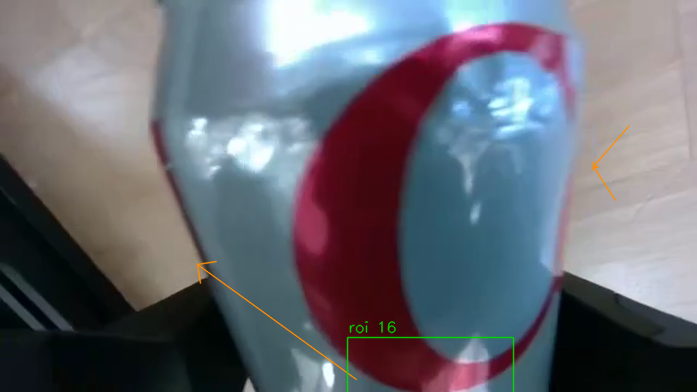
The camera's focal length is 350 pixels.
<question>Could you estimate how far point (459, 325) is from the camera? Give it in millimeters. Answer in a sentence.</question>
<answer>It's about 64 mm away.</answer>
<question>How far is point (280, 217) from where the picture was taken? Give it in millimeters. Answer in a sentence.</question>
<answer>The depth is 60 mm.</answer>
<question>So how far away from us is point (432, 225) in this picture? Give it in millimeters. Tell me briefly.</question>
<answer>About 60 mm from the camera.</answer>
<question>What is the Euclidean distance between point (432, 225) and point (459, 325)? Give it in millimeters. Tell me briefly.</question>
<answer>About 20 mm apart.</answer>
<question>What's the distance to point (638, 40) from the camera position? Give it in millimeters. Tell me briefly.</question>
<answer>Close to 83 mm.</answer>
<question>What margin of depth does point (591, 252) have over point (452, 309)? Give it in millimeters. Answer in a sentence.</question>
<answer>Point (591, 252) sits 51 mm further back.</answer>
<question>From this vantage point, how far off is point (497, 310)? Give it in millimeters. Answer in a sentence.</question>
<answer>Its depth is about 66 mm.</answer>
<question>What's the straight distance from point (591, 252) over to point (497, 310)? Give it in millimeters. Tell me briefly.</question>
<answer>Roughly 70 mm.</answer>
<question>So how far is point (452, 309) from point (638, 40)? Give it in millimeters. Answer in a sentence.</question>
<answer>It's about 79 mm.</answer>
